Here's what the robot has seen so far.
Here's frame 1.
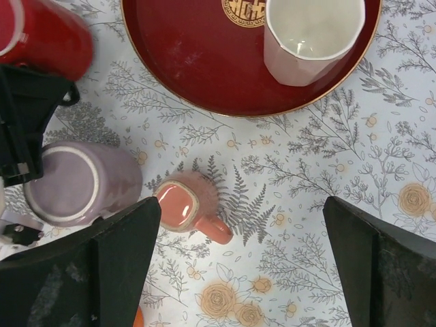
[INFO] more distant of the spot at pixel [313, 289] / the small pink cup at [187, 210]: The spot at pixel [313, 289].
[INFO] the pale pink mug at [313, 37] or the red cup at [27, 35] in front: The red cup.
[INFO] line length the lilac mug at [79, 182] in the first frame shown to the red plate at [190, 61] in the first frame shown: 0.187 m.
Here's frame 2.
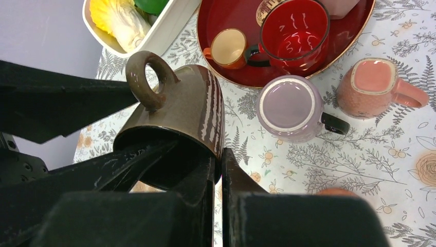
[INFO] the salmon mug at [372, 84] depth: 0.244 m.
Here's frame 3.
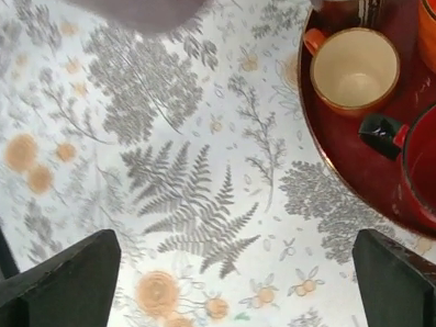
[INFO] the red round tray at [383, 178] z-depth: 0.376 m.
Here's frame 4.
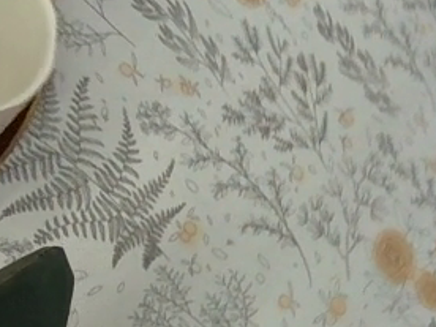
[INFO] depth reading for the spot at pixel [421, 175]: 0.527 m.
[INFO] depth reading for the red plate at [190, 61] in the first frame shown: 0.362 m.
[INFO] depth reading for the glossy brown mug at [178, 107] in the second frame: 0.124 m.
